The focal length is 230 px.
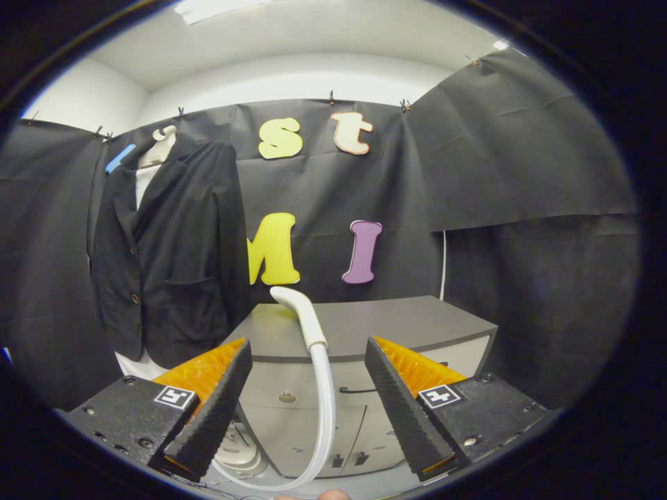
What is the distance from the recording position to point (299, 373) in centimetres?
30.7

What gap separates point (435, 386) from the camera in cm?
7.7

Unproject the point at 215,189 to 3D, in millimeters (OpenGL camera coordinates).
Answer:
(-243, 150, -417)

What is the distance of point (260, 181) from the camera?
0.878 meters

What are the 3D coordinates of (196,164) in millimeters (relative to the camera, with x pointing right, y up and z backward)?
(-307, 232, -418)

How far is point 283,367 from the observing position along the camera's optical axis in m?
0.303

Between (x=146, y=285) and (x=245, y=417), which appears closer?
(x=245, y=417)

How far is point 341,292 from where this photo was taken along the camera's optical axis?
969mm

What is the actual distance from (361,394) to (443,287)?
81.0 cm

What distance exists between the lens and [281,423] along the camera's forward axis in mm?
306

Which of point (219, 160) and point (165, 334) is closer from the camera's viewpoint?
point (165, 334)

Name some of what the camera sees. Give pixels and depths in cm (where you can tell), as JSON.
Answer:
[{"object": "darker grey tabletop", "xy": [389, 323], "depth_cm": 44.0}, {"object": "white shirt", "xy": [142, 184], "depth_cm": 38.4}, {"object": "black cloth wall", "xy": [486, 167], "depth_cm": 60.1}, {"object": "pale hanger", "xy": [161, 142]}, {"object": "black suit jacket", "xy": [174, 257], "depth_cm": 37.9}]

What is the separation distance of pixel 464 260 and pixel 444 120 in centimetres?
69.1

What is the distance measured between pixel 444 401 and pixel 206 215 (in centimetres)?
47.9

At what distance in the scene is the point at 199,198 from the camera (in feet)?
1.331

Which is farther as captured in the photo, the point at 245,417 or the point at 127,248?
the point at 127,248

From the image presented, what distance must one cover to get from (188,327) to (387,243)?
0.846m

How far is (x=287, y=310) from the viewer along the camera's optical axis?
1.798 feet
